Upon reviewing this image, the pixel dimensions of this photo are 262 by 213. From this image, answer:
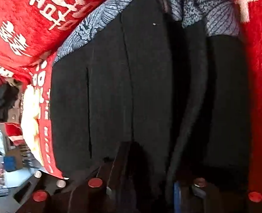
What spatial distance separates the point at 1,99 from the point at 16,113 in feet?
0.599

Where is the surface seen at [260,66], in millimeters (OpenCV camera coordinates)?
(94, -29, 109)

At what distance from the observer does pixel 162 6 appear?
10.3 centimetres

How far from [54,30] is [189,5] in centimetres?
37.2

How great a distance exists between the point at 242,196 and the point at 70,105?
7.92 inches

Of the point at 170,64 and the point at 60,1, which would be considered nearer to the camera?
the point at 170,64

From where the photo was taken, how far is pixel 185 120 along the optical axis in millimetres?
102

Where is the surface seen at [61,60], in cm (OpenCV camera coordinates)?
(-9.7, -6.3, 23.9)

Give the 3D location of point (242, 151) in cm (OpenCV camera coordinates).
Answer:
(6.6, 2.8, 9.5)

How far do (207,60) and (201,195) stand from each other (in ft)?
0.238

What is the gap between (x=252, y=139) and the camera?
0.111 m

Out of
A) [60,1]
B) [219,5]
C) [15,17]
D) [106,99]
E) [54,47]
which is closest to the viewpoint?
[219,5]

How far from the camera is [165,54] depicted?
0.341 feet

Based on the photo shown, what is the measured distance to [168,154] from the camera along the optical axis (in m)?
0.104

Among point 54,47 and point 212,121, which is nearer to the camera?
point 212,121

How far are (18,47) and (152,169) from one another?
2.091 feet

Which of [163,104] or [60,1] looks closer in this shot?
[163,104]

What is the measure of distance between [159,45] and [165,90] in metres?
0.027

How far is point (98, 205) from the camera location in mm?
74

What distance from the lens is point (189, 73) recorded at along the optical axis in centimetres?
10.5

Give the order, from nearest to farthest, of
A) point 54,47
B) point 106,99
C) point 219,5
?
point 219,5 → point 106,99 → point 54,47

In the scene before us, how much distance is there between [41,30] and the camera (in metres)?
0.403

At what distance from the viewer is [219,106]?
9.9 centimetres
